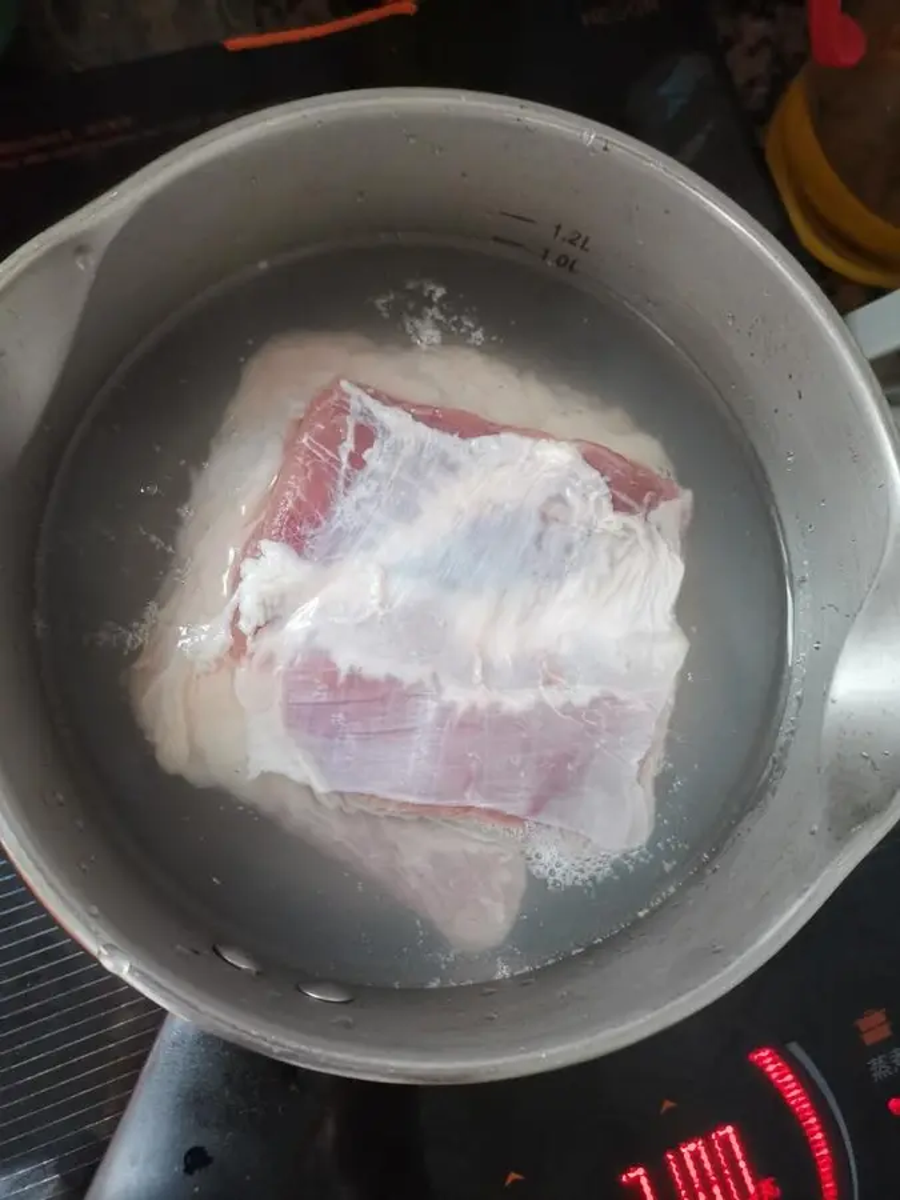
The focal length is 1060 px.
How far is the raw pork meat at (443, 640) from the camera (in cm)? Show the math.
Opposite edges: (455, 346), (458, 948)
Actual size ≈ 12.3 cm
Apparent size = √((458 - 455)² + (948 - 346)²) = 602 px
Distance from the camera = focal length × actual size / apparent size = 1060 × 12.3 / 602 = 21.7 cm
